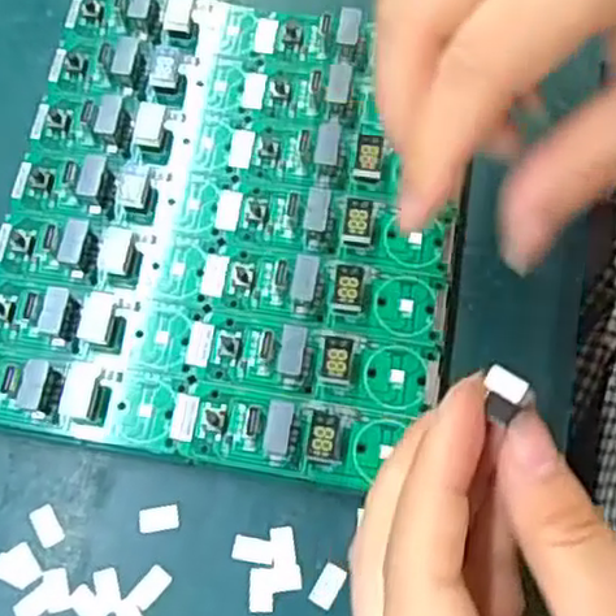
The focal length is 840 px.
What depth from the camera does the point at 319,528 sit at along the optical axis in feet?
0.818

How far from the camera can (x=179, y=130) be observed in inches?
10.61

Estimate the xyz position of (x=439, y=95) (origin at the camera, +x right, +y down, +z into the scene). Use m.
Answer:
(0.029, -0.046, 0.182)

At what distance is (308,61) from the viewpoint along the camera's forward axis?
10.88 inches

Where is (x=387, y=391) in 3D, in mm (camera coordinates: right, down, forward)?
(23, 24, 245)

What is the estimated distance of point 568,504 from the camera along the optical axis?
6.99 inches

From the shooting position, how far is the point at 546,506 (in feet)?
0.582

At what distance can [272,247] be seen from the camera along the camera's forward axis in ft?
0.844

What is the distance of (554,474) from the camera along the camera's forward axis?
181 millimetres

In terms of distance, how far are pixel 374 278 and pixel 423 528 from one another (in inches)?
3.92

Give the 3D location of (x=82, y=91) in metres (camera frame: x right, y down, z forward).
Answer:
(-0.075, -0.072, 0.273)

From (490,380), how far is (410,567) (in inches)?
1.69

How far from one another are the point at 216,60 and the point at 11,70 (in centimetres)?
7.8

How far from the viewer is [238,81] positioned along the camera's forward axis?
27.3 centimetres

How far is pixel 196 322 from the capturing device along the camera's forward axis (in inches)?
9.86

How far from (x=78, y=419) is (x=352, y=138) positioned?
0.395 ft

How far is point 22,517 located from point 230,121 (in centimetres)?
13.7
